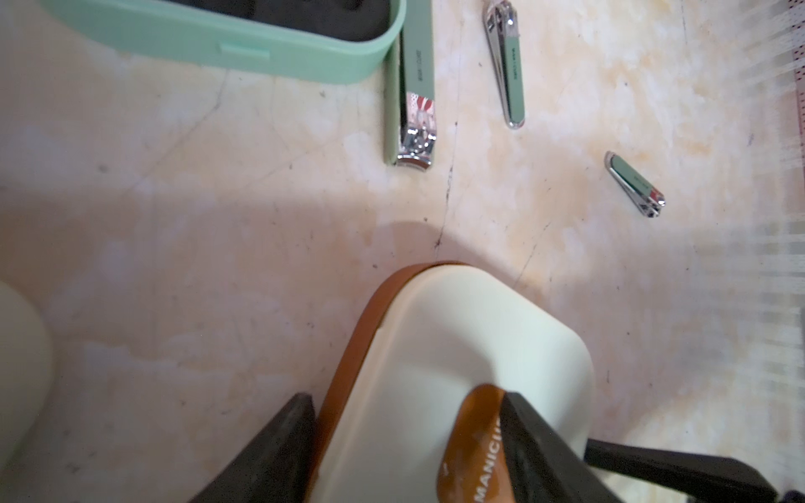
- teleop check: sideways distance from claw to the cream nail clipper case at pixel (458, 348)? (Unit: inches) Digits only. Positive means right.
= 0.7
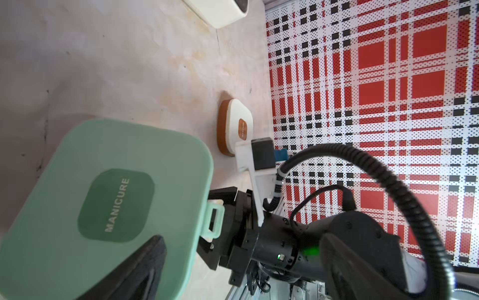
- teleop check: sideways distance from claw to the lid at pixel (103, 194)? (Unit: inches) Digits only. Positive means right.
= -3.2
